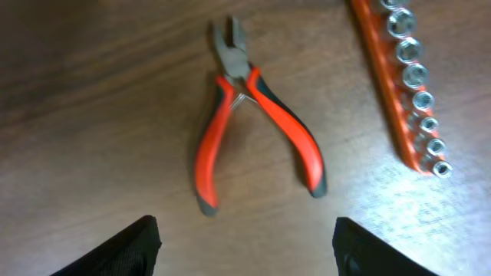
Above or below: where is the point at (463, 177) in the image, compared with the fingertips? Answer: above
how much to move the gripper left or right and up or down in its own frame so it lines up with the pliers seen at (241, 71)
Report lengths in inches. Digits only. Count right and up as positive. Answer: [-0.1, 1.9]
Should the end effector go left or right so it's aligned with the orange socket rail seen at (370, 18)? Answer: right
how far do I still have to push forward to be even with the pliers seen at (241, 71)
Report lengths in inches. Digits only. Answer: 2.6
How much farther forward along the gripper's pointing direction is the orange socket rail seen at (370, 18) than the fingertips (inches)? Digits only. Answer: 2.6
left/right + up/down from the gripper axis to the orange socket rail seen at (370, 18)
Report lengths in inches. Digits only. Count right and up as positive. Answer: [2.5, 2.9]
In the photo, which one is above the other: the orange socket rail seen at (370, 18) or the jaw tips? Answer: the orange socket rail seen at (370, 18)
